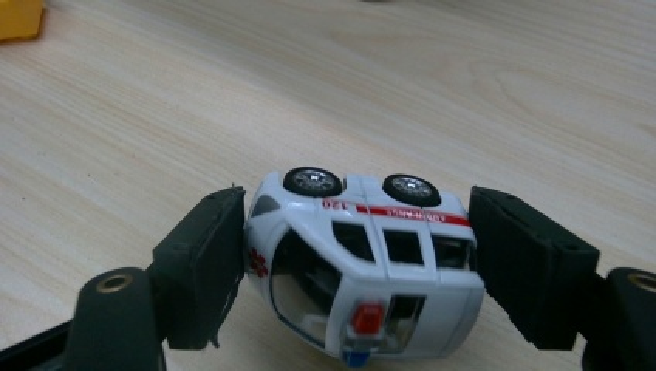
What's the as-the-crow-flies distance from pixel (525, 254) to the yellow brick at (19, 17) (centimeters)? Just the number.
23.9
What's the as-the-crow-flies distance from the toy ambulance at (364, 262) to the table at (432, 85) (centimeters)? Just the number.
12.6
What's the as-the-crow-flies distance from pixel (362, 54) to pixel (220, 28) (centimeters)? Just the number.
7.9
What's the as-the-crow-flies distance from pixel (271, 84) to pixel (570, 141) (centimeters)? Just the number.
14.3
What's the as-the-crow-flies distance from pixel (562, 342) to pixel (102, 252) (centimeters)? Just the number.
14.4
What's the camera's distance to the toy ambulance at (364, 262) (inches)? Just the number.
2.7
